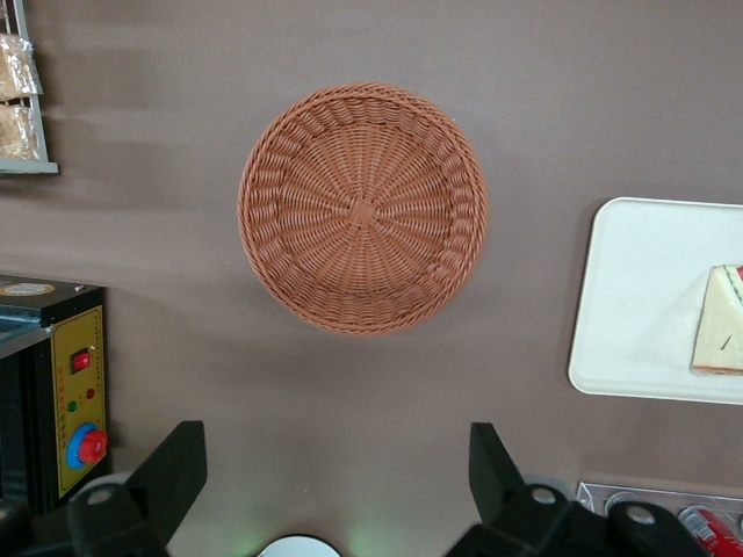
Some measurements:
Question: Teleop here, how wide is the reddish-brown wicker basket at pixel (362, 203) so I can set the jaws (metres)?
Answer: 0.287 metres

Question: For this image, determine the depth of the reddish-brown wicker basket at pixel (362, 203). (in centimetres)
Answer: 56.5 centimetres

